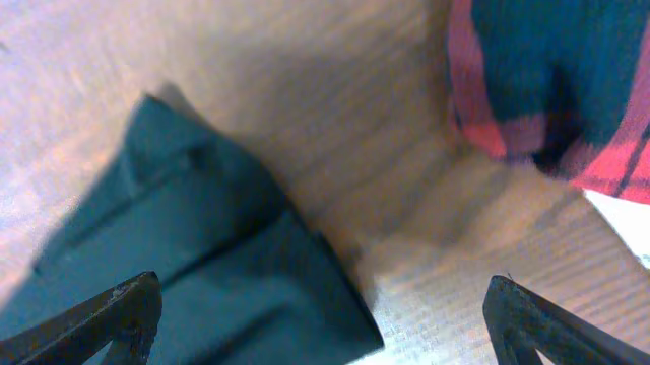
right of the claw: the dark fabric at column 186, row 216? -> No
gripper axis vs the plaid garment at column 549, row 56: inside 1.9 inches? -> No
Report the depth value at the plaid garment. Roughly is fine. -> 4 inches
